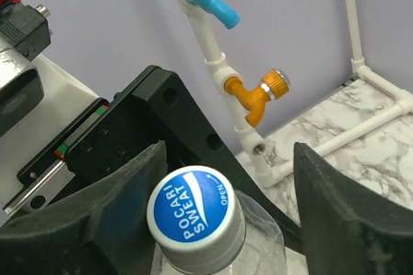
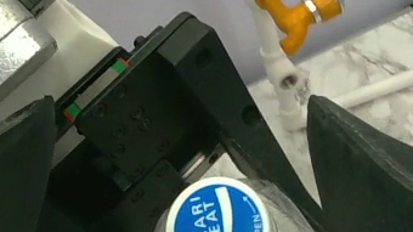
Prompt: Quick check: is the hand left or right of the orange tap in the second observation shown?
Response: Left.

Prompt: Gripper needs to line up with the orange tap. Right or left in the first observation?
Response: Right.

